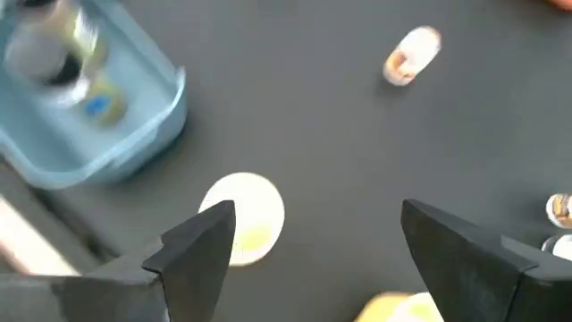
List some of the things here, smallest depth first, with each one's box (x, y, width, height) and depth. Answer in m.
white round lid: [4, 29, 65, 55], 0.229 m
blue plastic bin: [0, 0, 187, 190], 0.272 m
yellow container: [81, 74, 44, 52], 0.286 m
spice jar: [383, 26, 58, 60], 0.327 m
white round lid: [398, 26, 43, 47], 0.328 m

